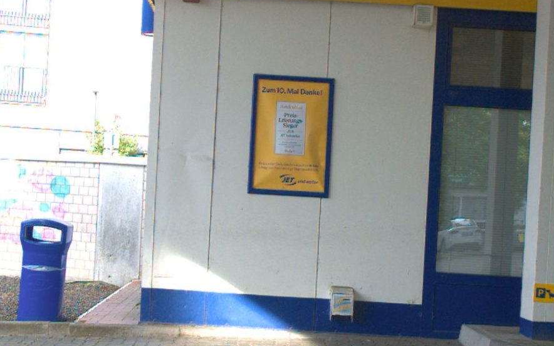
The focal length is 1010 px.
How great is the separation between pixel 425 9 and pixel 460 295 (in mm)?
2497

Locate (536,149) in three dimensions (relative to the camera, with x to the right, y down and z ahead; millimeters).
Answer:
(2202, -192, 8680)

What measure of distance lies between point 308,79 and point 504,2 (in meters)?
1.89

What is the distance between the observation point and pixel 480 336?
875cm

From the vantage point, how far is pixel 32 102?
130ft

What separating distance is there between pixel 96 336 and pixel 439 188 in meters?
3.38

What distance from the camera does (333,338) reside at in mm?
9138

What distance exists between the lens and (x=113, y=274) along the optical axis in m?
14.0

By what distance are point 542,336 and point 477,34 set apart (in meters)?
2.73

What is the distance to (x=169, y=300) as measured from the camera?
363 inches

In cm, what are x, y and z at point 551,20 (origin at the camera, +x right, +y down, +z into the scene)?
(229, -122, 858)

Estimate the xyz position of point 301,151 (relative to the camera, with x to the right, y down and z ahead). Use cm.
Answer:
(23, -19, 923)

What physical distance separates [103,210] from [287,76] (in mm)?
5532

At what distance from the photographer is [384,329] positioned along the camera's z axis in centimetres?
928

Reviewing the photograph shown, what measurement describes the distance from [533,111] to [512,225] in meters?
1.03

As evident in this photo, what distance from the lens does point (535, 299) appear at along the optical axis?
334 inches

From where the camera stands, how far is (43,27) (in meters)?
39.7

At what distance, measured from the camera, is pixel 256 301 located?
9230 mm
